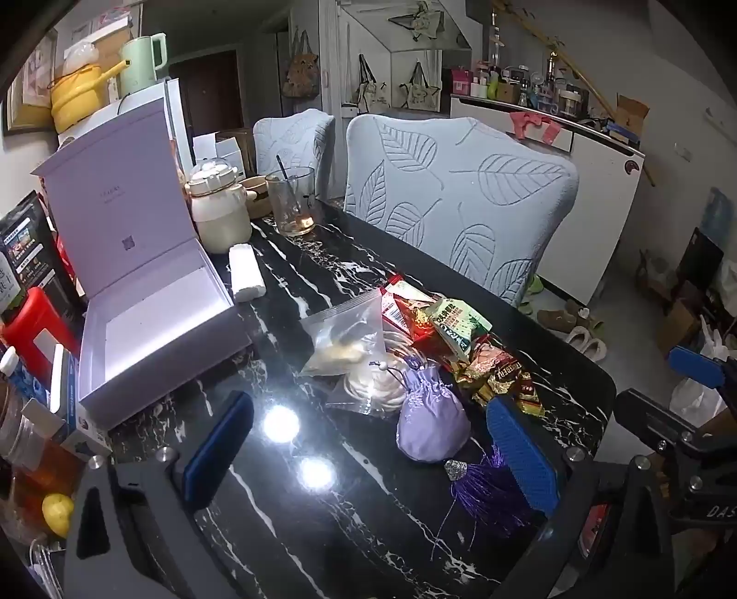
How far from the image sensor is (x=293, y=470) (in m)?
0.199

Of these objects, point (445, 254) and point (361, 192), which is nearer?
point (445, 254)

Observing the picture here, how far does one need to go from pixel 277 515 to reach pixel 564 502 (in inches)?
8.06

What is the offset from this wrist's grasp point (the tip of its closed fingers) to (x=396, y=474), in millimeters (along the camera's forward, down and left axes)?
(66, 94, -23)

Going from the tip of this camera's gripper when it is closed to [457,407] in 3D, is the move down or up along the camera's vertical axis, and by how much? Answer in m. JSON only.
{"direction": "down", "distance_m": 0.041}

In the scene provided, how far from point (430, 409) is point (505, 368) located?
69 millimetres

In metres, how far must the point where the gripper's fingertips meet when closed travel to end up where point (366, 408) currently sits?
0.112

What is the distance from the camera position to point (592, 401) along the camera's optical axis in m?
0.224

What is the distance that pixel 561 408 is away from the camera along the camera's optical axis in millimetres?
224

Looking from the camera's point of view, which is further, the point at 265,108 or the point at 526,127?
the point at 265,108

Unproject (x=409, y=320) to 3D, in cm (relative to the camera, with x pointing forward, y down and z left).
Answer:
(26.8, 0.9, -4.0)

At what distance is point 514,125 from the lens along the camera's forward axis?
106.7 centimetres

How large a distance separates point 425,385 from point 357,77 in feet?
7.203

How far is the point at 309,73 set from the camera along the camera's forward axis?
1.526 m

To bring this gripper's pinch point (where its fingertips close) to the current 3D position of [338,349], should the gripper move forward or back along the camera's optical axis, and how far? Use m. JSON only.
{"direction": "forward", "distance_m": 0.109}

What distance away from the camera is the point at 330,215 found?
1.739ft

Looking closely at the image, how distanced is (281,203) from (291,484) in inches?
15.81

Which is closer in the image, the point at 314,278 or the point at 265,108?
the point at 314,278

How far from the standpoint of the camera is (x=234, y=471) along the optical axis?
0.193 metres

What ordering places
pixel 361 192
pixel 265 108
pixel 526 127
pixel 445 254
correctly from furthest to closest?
1. pixel 265 108
2. pixel 526 127
3. pixel 361 192
4. pixel 445 254

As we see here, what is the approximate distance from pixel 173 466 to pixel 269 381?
0.695 ft

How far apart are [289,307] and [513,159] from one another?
384mm

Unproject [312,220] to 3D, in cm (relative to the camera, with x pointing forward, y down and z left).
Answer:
(46.9, -16.0, 9.6)

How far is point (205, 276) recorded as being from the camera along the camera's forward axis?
38.8 cm

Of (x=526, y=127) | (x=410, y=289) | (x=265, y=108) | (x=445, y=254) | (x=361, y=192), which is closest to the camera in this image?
(x=410, y=289)

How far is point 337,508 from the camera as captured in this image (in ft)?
0.579

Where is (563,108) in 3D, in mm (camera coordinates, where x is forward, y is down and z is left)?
(958, -1119, -1081)
